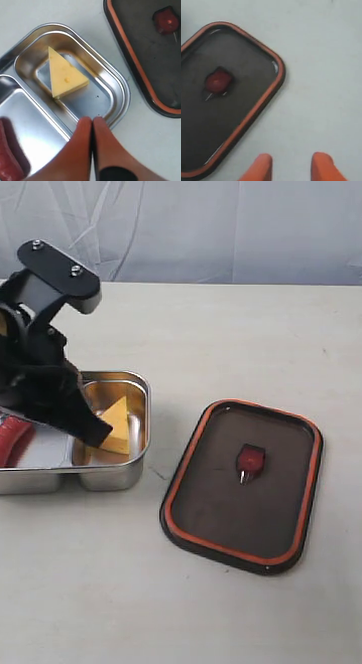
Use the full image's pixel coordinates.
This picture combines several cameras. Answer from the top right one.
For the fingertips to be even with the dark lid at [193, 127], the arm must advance 197 millimetres.
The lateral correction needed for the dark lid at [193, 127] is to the left.
